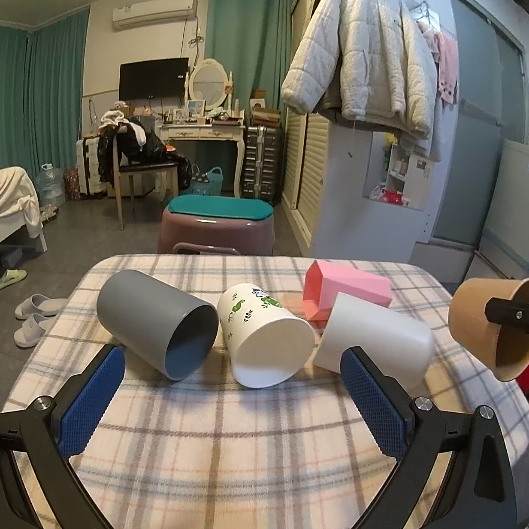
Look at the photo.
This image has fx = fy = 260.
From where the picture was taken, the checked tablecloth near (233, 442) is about 17 centimetres away.
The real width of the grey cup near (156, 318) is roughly 7 centimetres.
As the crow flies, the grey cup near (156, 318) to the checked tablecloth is 11 centimetres.
